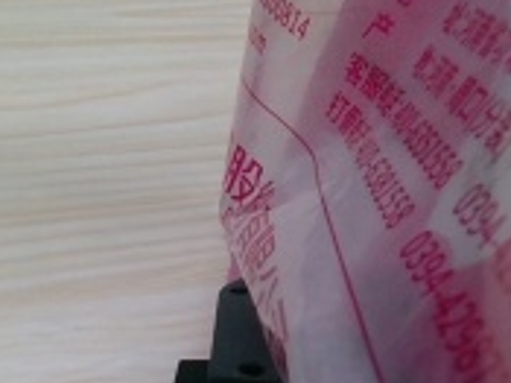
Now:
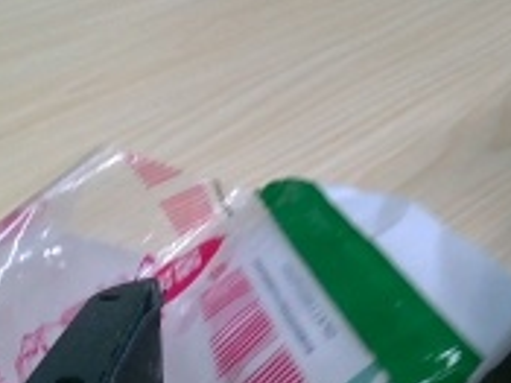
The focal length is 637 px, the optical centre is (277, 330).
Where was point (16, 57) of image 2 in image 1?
out of view
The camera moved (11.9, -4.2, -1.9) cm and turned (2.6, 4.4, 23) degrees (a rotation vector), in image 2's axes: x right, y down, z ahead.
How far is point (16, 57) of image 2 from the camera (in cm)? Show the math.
Match in image 1: out of view, so can't triangulate
Depth ≈ 37.2 cm
